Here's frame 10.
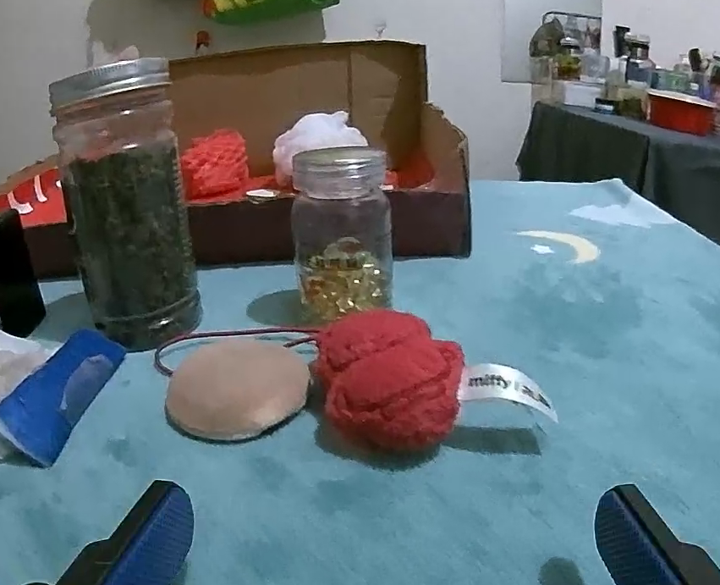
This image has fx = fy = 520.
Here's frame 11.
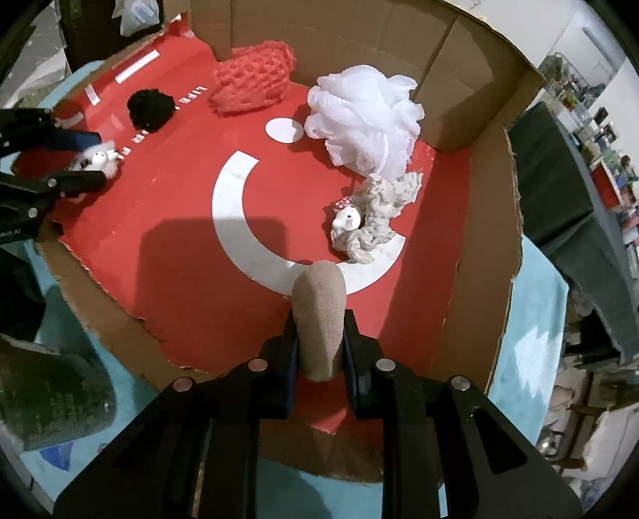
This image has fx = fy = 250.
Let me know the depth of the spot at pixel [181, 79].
Around 7.5 in.
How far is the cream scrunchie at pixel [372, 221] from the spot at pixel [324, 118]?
Around 3.0 in.
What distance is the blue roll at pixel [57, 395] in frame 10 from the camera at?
Around 6.6 in.
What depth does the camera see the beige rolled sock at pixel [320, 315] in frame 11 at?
Around 3.7 in.
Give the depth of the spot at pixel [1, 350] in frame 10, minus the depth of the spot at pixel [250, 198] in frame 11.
1.8 in.
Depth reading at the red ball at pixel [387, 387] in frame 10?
Around 5.8 in.
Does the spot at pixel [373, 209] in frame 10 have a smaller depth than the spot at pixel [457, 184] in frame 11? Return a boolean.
False
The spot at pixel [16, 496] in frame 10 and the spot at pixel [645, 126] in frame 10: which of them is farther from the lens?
The spot at pixel [645, 126] in frame 10.
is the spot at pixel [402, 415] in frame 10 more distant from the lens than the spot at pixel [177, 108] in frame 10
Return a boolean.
False
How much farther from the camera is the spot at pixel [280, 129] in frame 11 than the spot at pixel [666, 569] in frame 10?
4.4 in.
